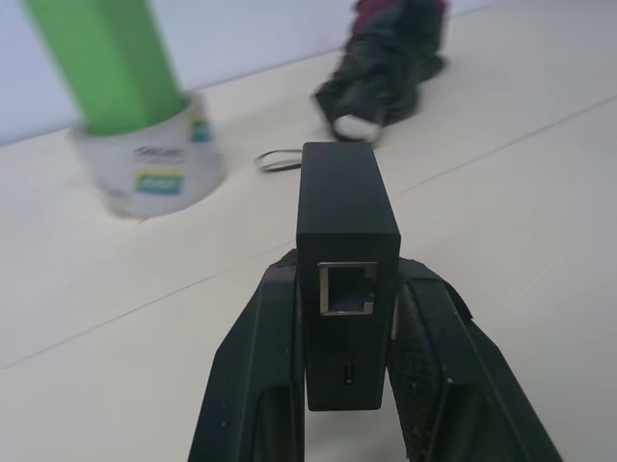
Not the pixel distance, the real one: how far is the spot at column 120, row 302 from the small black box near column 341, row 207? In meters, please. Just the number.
0.173

